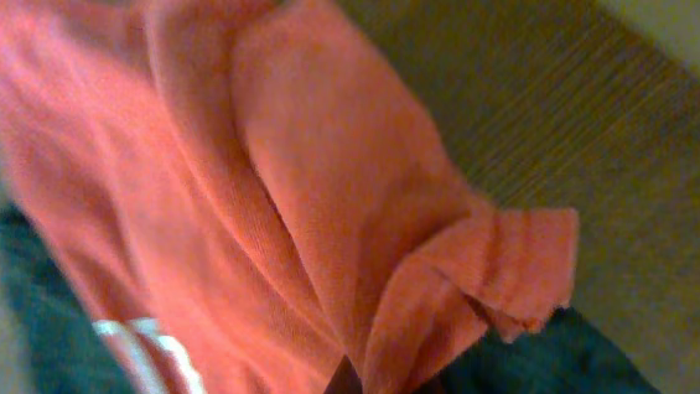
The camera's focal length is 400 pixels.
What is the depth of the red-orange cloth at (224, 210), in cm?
15.7
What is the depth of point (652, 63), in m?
0.172
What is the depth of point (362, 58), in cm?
16.3
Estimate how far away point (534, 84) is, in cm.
17.4
